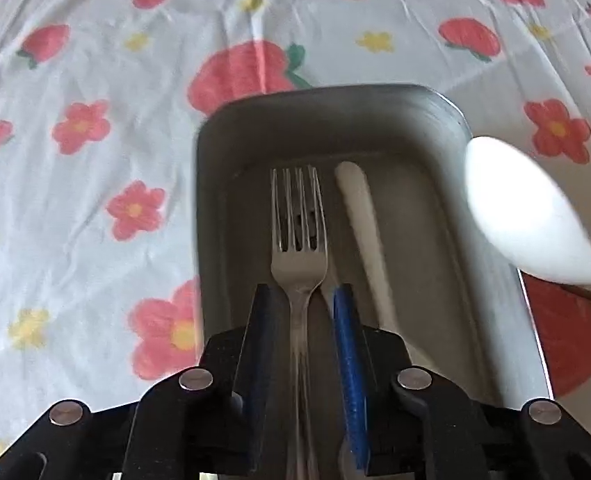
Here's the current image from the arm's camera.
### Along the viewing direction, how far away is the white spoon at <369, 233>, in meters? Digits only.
0.206

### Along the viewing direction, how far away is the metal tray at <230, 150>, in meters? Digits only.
0.198

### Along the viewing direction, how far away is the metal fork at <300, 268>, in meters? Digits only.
0.199

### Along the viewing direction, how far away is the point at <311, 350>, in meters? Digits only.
0.190

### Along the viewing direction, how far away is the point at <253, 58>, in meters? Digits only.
0.269

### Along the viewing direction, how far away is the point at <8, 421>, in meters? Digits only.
0.174

